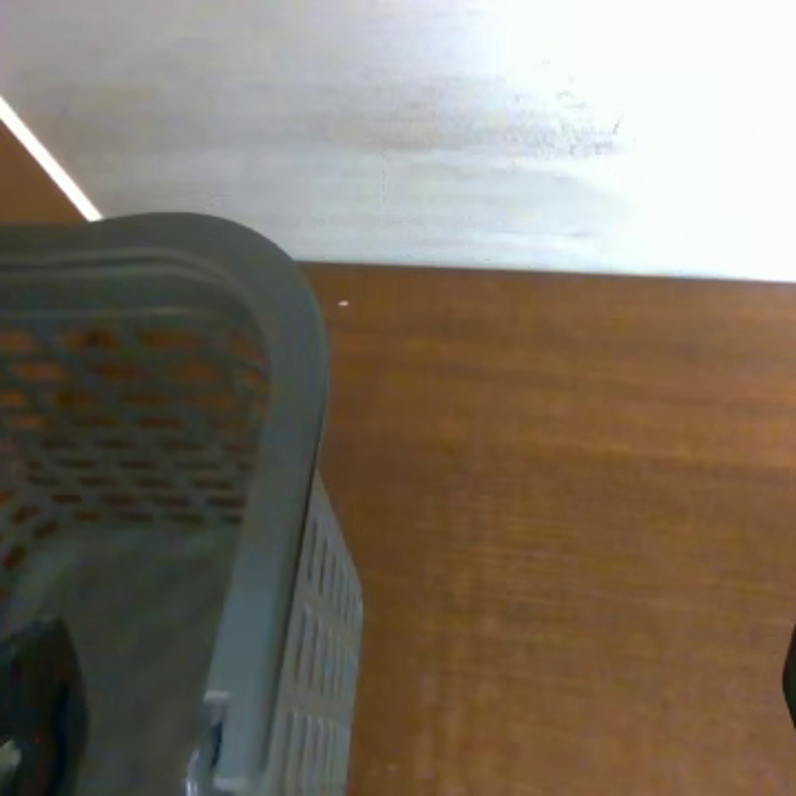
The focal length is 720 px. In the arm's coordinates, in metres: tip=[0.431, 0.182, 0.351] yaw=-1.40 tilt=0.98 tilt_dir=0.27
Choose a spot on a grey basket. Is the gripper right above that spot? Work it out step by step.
Grey basket: at (29, 394)
Where the gripper would land: (529, 773)
Error right in the picture ≈ -0.227 m
Error up in the picture ≈ 0.158 m
Picture right, in the arm's axes = (cos(yaw), sin(yaw)) = (cos(-1.40), sin(-1.40)) = (0.170, -0.985)
Picture up, in the arm's axes = (-sin(yaw), cos(yaw)) = (0.985, 0.170)
Move = error right * picture right + error up * picture up = -0.227 * (0.170, -0.985) + 0.158 * (0.985, 0.170) = (0.117, 0.250) m
Goal = tip + move = (0.431, 0.182) + (0.117, 0.250) = (0.548, 0.432) m
Distance to move = sqrt(0.117^2 + 0.250^2) = 0.276 m
Lined up (within 0.02 m)? 0.276 >= 0.02, so no
